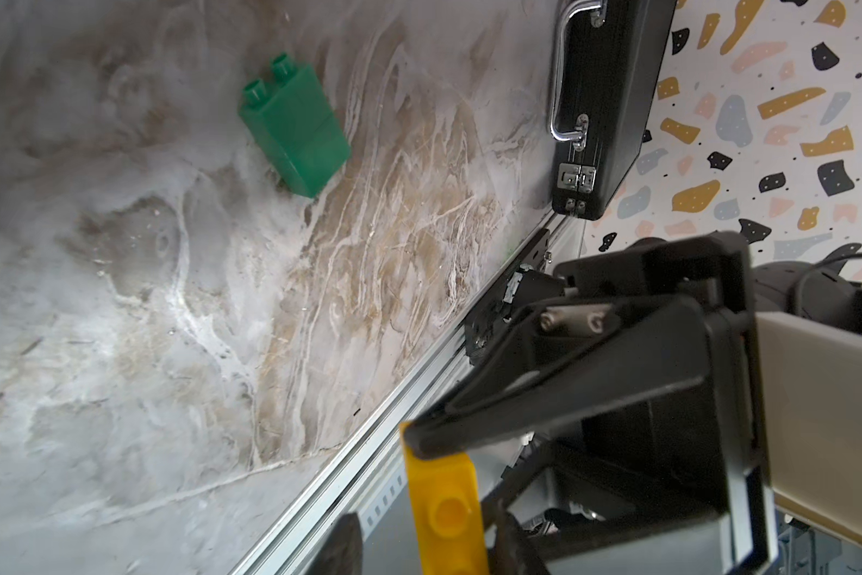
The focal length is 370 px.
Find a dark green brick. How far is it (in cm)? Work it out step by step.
Location: (294, 135)
Endpoints: (262, 150), (329, 104)
Size in pixels = √((329 - 262)² + (150 - 104)²) = 81 px
True size ≈ 3.5 cm
Depth = focal length · true size / size in pixels = 370 · 3.5 / 81 = 16.0 cm
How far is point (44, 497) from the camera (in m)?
0.135
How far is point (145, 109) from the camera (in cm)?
12.4
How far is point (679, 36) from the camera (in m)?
0.475
